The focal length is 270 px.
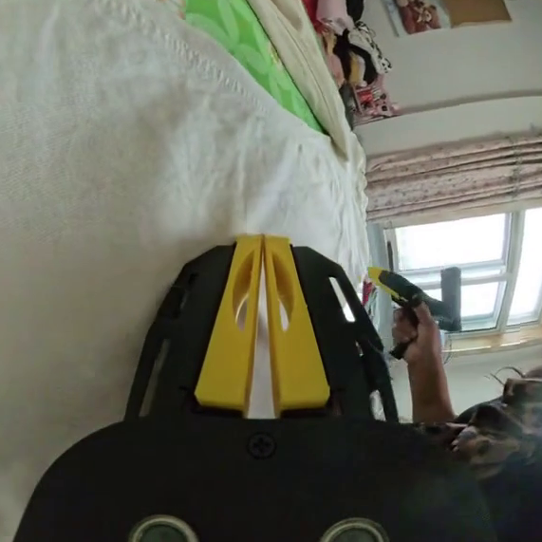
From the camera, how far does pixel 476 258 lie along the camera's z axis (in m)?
2.639

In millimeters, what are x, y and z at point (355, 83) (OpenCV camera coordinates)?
(631, -1308, 1554)

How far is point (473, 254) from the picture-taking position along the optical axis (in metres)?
2.628

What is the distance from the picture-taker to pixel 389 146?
6.616ft

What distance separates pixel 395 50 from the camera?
159.9 centimetres

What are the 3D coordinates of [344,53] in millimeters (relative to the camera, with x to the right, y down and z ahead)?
(533, -1449, 1401)

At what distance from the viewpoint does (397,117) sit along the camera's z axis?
1874mm

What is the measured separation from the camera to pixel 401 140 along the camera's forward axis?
6.402 ft

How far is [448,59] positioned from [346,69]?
101.4cm

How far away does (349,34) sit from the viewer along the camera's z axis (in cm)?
128.8

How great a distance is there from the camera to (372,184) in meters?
2.094

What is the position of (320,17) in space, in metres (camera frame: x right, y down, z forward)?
(0.260, -1.154, 0.872)

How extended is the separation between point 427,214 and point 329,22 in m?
1.784

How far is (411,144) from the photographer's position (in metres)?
1.940
